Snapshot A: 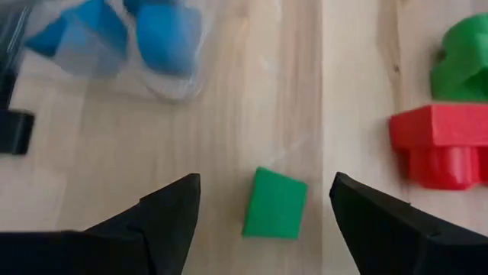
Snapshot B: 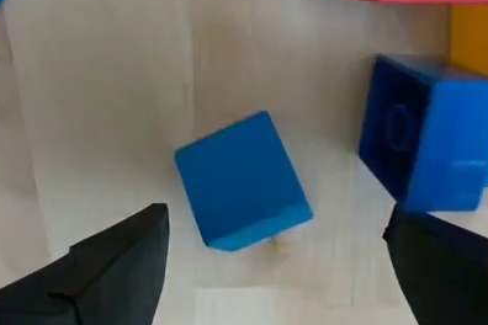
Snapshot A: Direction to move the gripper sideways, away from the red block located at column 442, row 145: left.
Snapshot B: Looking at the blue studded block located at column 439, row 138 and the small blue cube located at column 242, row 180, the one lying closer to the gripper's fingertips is the small blue cube.
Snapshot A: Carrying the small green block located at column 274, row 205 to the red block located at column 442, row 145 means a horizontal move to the right in the frame.
